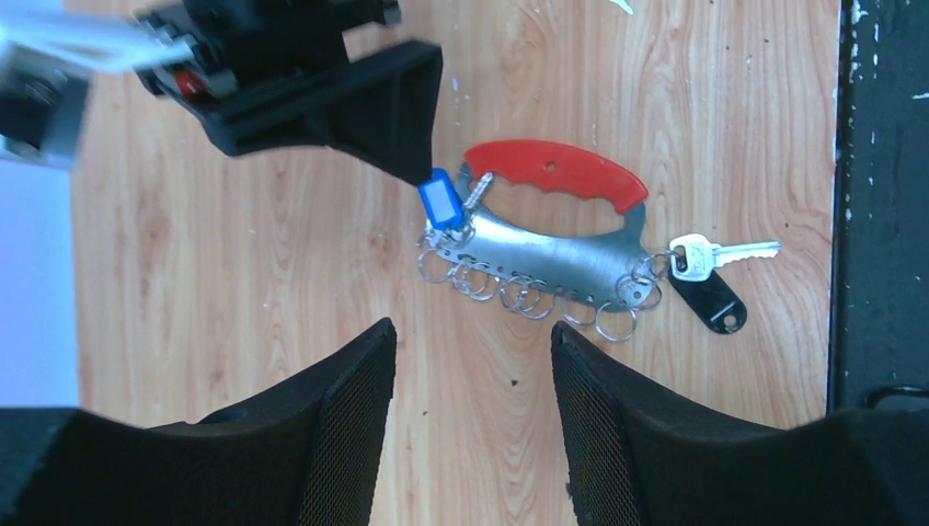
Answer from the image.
If you push the red grip sideways from its right side, as seen from the camera, does it move away from the gripper or toward the gripper?
A) away from the gripper
B) toward the gripper
B

Sweeping right in the camera image, does the gripper travel away from or toward the red grip?
A) away from
B) toward
B

